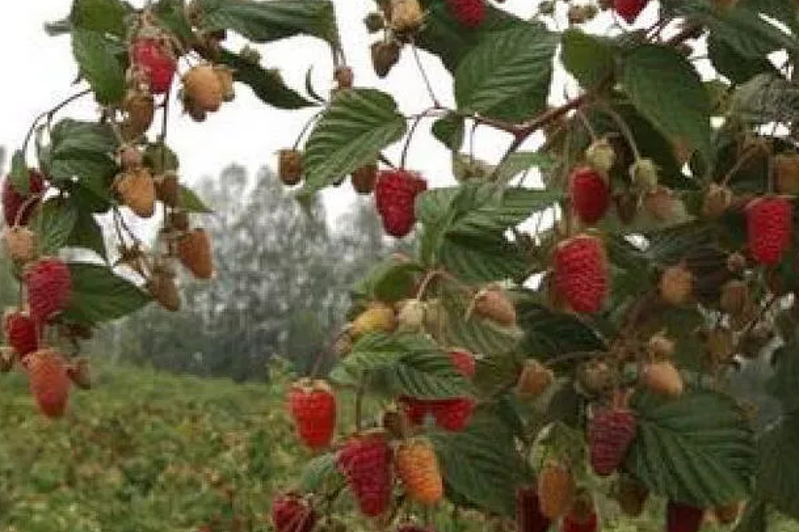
Q1. depth from camera for the red raspberry at (368, 471)
Report lengths in inches.
A1. 44.9

Q2. In the real world, how long is the red raspberry at (368, 471)? Report lengths in inches.
A2. 1.2

Q3. Does the red raspberry at (368, 471) have a width larger than 0.3 in?
A3. Yes

